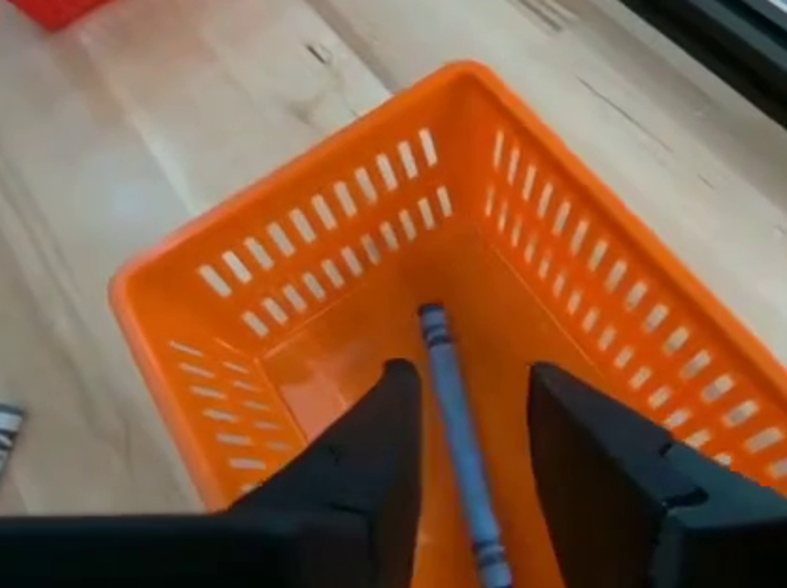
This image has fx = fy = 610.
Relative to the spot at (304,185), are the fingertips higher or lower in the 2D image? lower
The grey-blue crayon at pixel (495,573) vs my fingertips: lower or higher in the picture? lower
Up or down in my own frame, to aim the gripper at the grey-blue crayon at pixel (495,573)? down
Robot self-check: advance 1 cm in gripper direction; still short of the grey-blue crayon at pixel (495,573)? yes
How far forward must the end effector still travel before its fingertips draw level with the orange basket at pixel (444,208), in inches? 3.7 in
